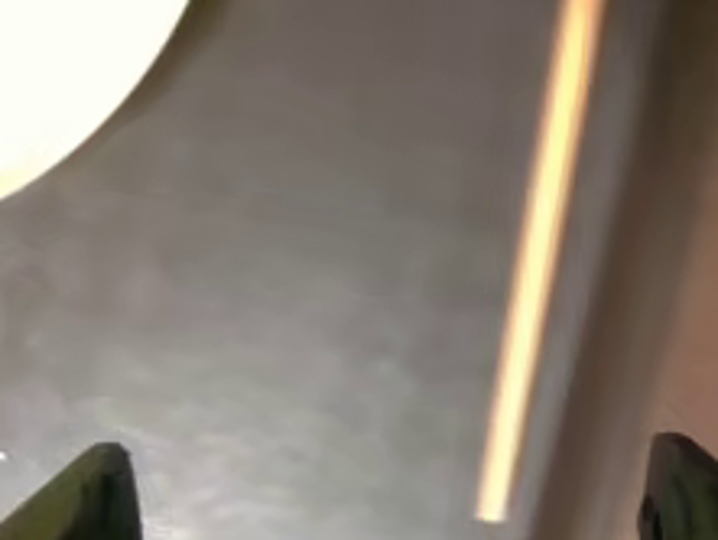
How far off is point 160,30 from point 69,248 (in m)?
0.058

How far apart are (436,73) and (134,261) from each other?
0.083m

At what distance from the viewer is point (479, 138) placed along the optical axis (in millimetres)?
234

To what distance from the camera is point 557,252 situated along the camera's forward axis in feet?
0.767

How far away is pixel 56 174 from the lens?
0.248 m

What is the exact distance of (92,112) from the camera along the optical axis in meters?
0.232

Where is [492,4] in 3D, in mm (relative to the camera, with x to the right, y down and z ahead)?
(30, -59, 230)

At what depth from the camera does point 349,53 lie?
0.773ft

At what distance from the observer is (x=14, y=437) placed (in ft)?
0.842

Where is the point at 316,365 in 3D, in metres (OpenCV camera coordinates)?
(-0.010, 0.021, 0.245)

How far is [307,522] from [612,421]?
2.87 inches

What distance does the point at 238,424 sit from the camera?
0.249 metres

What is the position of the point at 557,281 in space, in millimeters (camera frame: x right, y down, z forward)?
(44, 2, 235)

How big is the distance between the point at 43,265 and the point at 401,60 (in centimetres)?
9.7

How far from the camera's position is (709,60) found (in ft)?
0.748

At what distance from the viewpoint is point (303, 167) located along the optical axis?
0.240 metres

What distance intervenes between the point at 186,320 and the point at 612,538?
0.108 metres

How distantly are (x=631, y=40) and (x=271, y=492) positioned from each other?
131 millimetres
